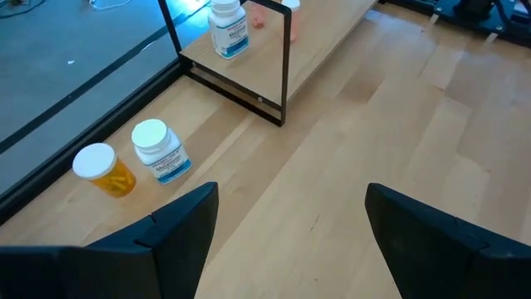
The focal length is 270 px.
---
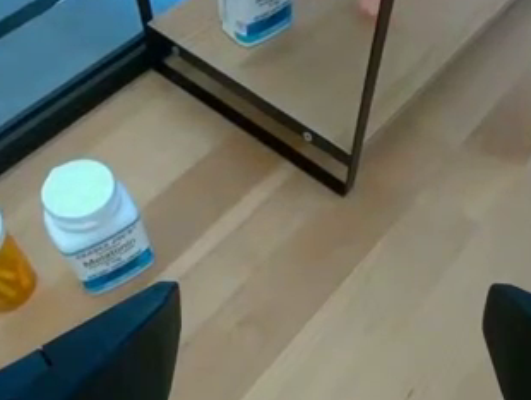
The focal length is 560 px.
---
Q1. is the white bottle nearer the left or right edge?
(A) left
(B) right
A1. (A) left

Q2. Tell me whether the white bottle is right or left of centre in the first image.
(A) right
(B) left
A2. (B) left

